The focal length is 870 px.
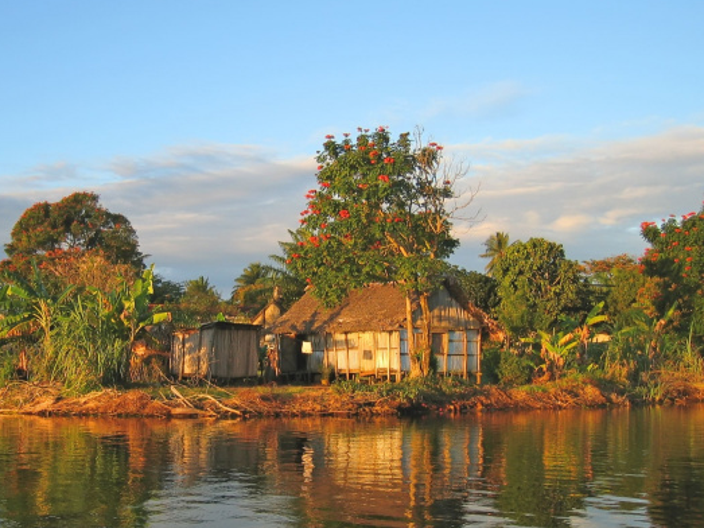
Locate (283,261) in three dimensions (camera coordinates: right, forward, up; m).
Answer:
(-3.39, 42.57, 0.10)

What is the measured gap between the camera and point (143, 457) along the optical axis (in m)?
14.6

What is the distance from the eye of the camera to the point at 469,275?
38216 millimetres

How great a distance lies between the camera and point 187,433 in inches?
747

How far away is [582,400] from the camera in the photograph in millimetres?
27636

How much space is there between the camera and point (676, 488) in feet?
39.5

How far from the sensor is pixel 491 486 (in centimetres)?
1190

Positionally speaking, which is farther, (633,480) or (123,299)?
(123,299)

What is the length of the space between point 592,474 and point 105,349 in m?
15.2

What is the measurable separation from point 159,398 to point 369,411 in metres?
5.67

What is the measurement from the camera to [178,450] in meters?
15.7

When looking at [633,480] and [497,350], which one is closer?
[633,480]

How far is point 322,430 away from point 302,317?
44.8 ft

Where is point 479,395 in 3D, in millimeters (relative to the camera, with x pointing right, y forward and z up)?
(3846, 26229, -3961)

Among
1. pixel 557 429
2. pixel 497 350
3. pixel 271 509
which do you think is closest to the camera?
pixel 271 509

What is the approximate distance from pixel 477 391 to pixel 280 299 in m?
14.5

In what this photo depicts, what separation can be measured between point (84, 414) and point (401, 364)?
38.4 feet

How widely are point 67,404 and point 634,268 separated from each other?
30.9m

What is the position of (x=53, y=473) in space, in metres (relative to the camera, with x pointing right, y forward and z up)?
(-4.43, 12.52, -3.11)

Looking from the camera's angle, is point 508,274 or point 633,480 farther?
point 508,274

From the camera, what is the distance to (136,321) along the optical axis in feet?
81.7

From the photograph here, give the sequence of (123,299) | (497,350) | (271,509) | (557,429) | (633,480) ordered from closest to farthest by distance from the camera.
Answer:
(271,509), (633,480), (557,429), (123,299), (497,350)

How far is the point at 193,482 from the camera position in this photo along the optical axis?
474 inches
